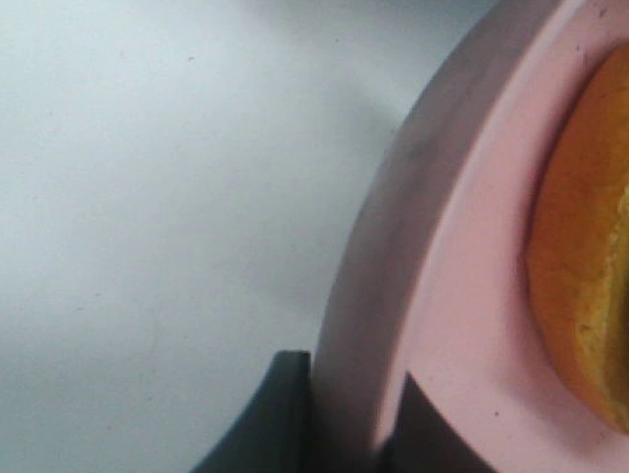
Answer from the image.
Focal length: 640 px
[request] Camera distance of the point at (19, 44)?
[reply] 0.212 m
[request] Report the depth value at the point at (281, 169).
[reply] 0.279 m
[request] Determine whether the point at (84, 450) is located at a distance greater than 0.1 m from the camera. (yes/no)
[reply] Yes
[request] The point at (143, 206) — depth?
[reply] 0.248 m
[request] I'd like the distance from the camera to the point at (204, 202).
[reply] 0.262 m
